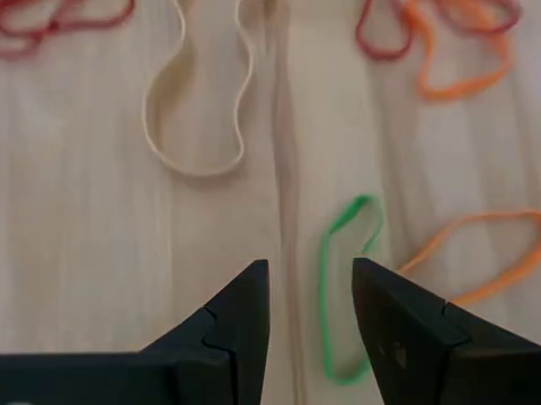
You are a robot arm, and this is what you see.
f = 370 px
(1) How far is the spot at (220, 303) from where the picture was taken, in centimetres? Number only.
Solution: 7.6
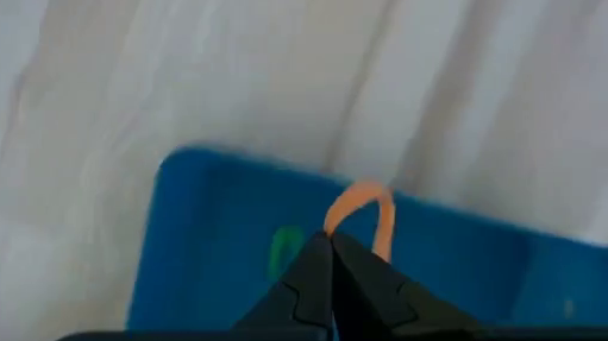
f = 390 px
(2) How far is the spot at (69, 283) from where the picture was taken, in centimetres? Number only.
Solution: 24.1
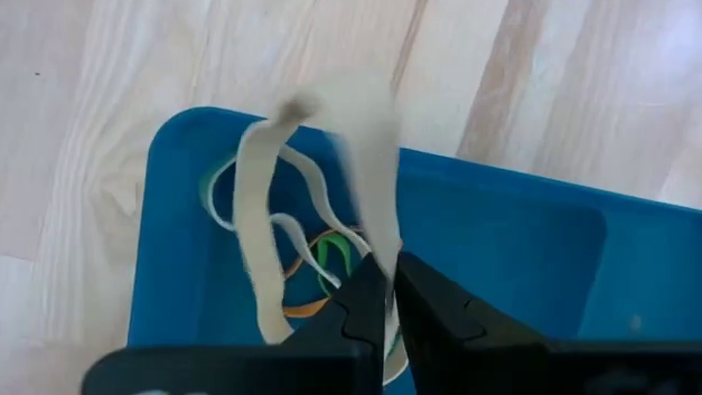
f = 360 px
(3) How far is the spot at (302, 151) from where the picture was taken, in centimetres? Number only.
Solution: 18.1
